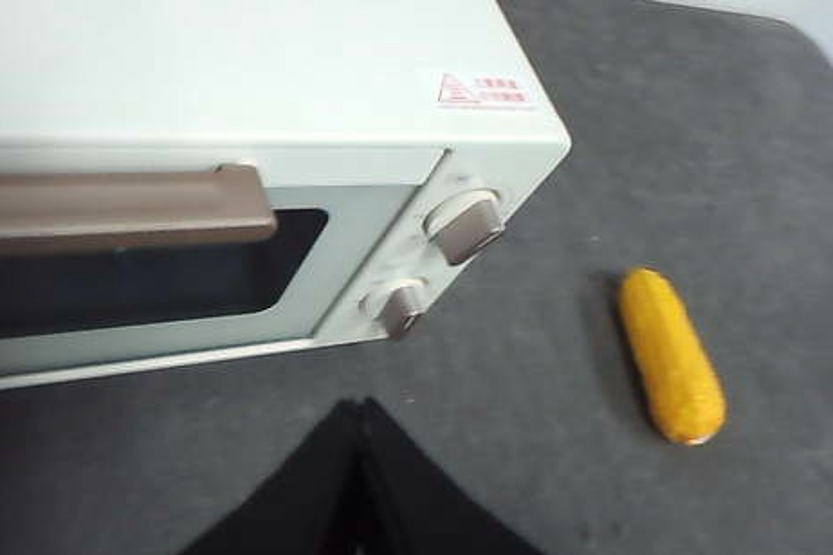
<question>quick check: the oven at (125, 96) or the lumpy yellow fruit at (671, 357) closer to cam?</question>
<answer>The oven is nearer.</answer>
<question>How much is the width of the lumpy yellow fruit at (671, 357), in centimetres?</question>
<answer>Approximately 4.7 centimetres.</answer>
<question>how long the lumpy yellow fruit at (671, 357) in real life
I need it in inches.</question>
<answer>My estimate is 5.3 inches.</answer>
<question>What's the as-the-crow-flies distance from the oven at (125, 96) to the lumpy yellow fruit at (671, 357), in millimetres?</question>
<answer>It comes to 416 millimetres.</answer>
